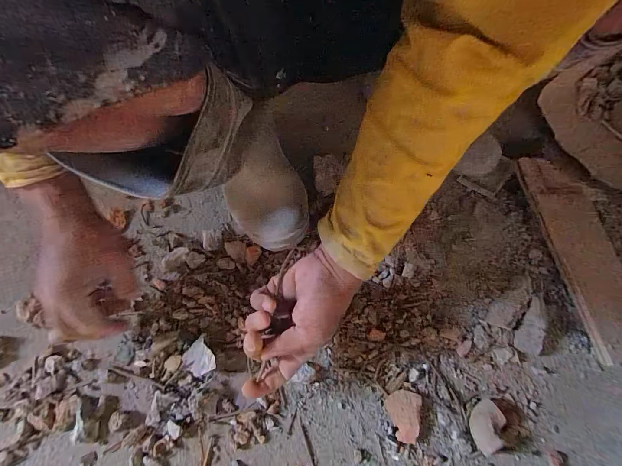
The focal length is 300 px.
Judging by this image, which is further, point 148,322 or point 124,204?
point 124,204

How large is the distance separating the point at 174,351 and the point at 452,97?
1.270 feet

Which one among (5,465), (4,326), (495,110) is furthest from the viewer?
(4,326)

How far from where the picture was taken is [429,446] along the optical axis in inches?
13.13

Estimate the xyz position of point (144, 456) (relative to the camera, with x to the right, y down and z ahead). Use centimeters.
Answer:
(-17.8, 23.8, 32.0)

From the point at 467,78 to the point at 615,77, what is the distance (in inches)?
22.79

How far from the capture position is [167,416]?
33.5cm

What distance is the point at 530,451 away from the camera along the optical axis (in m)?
0.334

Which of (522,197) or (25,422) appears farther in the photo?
(522,197)

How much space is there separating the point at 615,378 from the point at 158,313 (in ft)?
1.863

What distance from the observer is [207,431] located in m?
0.334

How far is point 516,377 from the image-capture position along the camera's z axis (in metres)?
0.362

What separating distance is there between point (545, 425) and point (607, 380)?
103 mm

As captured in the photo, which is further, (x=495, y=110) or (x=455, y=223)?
(x=455, y=223)

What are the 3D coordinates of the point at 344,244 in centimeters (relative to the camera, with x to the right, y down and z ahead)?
(3.1, 1.1, 28.0)

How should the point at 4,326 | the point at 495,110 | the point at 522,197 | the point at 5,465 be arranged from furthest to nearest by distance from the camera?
the point at 522,197, the point at 4,326, the point at 5,465, the point at 495,110

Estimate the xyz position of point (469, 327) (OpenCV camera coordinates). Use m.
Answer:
(0.198, 0.118, 0.375)

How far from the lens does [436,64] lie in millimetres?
215

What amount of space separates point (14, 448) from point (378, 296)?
1.426 feet

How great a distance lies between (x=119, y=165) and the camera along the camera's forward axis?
25.4cm

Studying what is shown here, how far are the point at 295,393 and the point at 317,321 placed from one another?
138 millimetres

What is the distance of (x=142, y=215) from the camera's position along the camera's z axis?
1.445 feet

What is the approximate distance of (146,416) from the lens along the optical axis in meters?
0.335
